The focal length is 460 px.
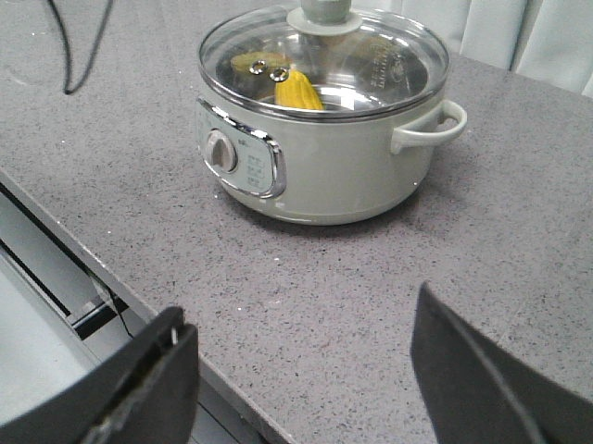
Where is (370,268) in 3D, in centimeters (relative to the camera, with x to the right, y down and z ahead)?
(7.1, 5.3, 42.3)

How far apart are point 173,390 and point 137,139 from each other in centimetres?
51.8

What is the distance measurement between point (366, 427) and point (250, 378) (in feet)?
0.296

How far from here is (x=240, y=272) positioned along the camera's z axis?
419 millimetres

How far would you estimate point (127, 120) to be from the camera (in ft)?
1.975

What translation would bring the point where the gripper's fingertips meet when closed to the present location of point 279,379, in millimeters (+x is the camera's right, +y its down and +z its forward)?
(-14, 95, 228)

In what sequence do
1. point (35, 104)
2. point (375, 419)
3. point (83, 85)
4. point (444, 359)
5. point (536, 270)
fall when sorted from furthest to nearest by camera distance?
point (83, 85) → point (35, 104) → point (536, 270) → point (375, 419) → point (444, 359)

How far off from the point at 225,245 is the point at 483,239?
0.253m

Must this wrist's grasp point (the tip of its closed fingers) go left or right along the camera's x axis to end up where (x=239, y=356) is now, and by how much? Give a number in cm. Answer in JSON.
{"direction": "left", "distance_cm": 4.5}

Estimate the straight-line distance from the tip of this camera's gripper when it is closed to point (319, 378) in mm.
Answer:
248

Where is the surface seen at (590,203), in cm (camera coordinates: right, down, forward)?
(31.9, -0.9, 49.4)

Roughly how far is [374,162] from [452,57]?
0.455 meters

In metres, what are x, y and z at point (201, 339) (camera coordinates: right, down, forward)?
(-0.074, 0.104, 0.368)

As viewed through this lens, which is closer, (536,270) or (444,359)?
(444,359)

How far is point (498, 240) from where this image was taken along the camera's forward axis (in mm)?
452

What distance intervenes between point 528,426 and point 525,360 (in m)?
0.343

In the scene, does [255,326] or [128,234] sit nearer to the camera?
[255,326]

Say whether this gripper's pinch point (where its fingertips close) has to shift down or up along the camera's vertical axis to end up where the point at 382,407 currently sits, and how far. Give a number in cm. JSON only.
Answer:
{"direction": "down", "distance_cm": 10.9}

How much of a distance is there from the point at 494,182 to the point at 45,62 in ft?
2.220

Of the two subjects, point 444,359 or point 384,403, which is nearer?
point 444,359

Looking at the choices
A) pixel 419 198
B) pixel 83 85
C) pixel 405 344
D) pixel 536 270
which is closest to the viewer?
pixel 405 344

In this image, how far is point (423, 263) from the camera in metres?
0.429

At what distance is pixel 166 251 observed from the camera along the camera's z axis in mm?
437

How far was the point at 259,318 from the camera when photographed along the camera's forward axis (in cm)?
38.3

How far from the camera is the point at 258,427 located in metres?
0.336

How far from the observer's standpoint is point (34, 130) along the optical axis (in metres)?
0.582

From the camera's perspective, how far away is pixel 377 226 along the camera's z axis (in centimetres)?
46.4
